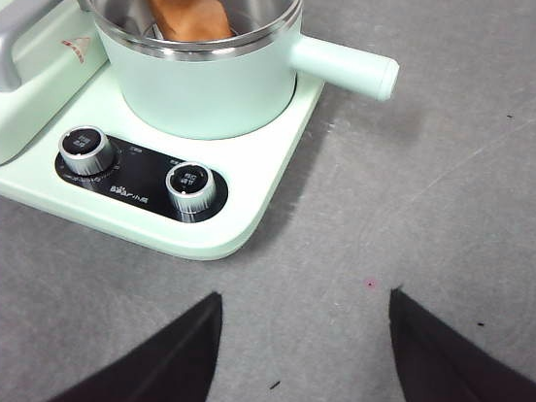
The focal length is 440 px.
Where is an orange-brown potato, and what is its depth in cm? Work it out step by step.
Position in the image: (185, 9)
Endpoints: (150, 5), (222, 5)
Apparent size = 222 - 150 = 72 px
Physical size: about 5.5 cm
Distance from the camera = focal length * physical size / apparent size = 440 * 5.5 / 72 = 33.6 cm
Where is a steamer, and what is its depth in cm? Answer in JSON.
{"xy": [205, 80], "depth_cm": 30.4}
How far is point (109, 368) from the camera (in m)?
0.082
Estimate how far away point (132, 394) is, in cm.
7.3
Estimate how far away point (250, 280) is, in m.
0.353
